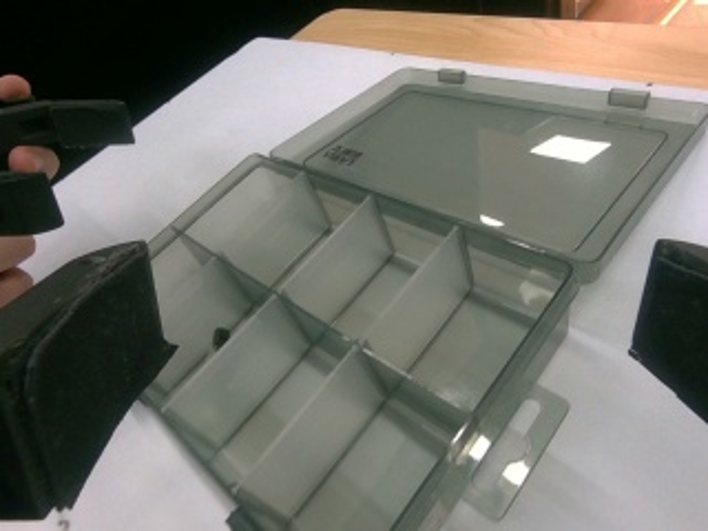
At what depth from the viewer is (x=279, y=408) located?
0.704 ft

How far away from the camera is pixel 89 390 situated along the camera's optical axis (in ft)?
0.224

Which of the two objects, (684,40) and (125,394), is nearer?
(125,394)

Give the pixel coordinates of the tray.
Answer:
(337, 321)

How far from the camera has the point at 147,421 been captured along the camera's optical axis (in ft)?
0.771

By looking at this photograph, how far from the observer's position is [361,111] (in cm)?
34.0

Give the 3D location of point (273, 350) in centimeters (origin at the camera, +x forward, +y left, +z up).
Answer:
(21.2, 3.5, -3.7)

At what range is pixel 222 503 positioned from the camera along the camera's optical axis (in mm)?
195

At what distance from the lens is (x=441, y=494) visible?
13.7 cm

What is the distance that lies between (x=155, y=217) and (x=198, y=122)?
122 millimetres

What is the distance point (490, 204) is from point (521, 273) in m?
0.064

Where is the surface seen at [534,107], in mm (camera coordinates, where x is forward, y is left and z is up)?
(293, -111, 97)

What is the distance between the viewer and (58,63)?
1.954 ft

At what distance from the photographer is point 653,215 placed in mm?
218

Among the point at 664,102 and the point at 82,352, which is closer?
the point at 82,352

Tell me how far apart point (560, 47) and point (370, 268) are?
0.258 meters

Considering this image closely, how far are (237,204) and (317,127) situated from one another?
7.7cm

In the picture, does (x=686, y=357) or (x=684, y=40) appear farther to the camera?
(x=684, y=40)
